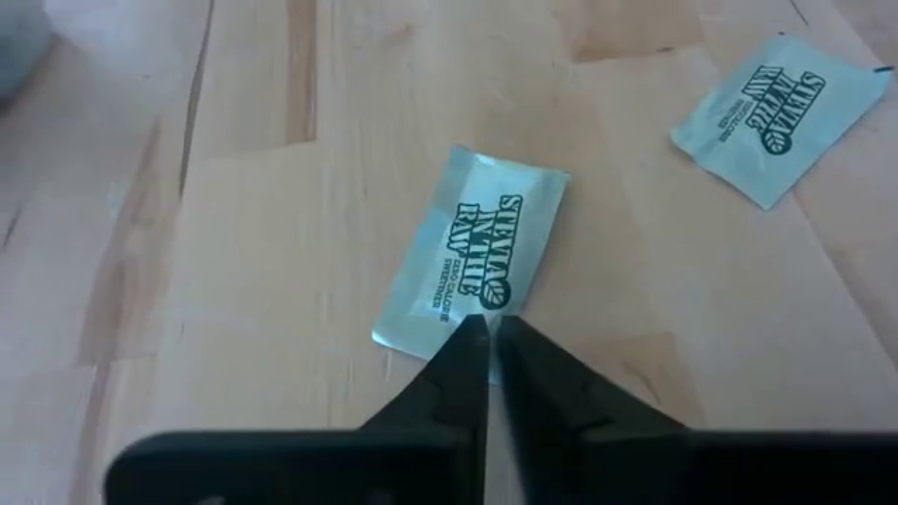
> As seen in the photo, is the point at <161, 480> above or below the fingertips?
below
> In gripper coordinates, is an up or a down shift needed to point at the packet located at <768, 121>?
up
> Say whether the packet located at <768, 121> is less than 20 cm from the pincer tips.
yes
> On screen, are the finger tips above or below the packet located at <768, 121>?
below
